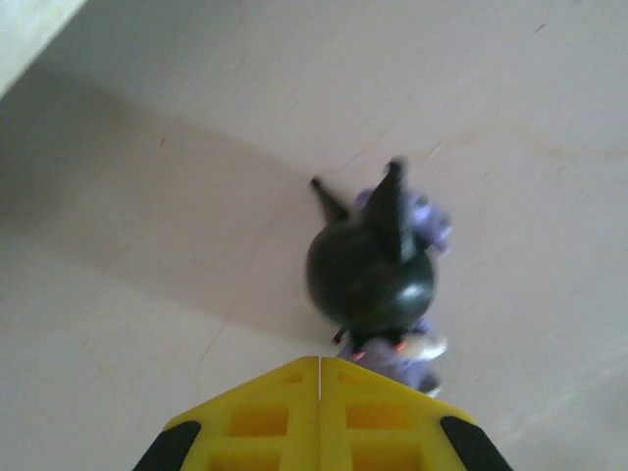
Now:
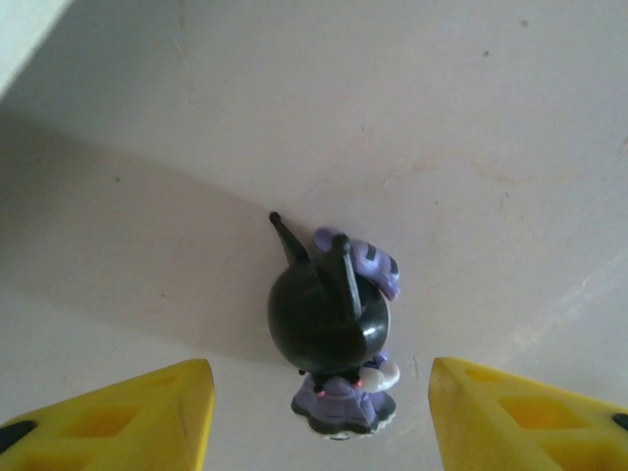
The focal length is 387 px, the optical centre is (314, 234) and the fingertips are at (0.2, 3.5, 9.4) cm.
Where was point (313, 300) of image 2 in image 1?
[355, 249]
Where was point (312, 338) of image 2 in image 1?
[354, 286]
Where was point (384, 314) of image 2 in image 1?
[430, 272]
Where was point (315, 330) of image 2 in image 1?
[356, 279]
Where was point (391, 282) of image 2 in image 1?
[441, 234]
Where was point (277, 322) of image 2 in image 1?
[314, 277]
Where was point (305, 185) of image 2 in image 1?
[349, 152]
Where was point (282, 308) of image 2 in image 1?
[321, 261]
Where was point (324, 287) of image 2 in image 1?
[368, 233]
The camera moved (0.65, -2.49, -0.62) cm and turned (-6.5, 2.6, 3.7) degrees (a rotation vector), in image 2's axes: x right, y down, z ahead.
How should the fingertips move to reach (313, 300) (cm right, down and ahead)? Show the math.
Match in image 1: (355, 249)
Lens distortion: small
Without the rotation = (355, 249) rotated by (6.5, -2.6, -3.7) degrees = (337, 203)
Disparity in y = 203 − 300 = -97 px
Pixels from centre = 203 − 234 = -31 px
Depth = (focal length × move down − pixels from centre × move ahead) / disparity = (387 × (-2.49) − (-31) × (-0.62)) / (-97) = (-963.63 − 19.22) / (-97) = -982.85 / (-97) = 10.1 cm
Right of the camera = (x − centre x) × depth / focal length = (313 − 314) × 10.1 / 387 = 0.0 cm
Down from the camera = (y − centre y) × depth / focal length = (300 − 234) × 10.1 / 387 = 1.7 cm
Offset = (right, down, depth) − fingertips = (0.0, 1.7, 10.1) − (0.2, 3.5, 9.4) = (-0.2, -1.8, 0.7) cm
Between the fingers? maybe
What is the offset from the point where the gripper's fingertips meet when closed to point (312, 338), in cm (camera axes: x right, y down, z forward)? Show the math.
Match in image 1: (354, 286)
Lens distortion: small
Without the rotation = (354, 286) rotated by (6.5, -2.6, -3.7) degrees = (338, 240)
Disparity in y = 240 − 338 = -98 px
Pixels from centre = 240 − 234 = 6 px
Depth = (focal length × move down − pixels from centre × move ahead) / disparity = (387 × (-2.49) − 6 × (-0.62)) / (-98) = (-963.63 − (-3.72)) / (-98) = -959.91 / (-98) = 9.8 cm
Right of the camera = (x − centre x) × depth / focal length = (312 − 314) × 9.8 / 387 = -0.1 cm
Down from the camera = (y − centre y) × depth / focal length = (338 − 234) × 9.8 / 387 = 2.6 cm
Offset = (right, down, depth) − fingertips = (-0.1, 2.6, 9.8) − (0.2, 3.5, 9.4) = (-0.3, -0.9, 0.4) cm
Between the fingers? maybe
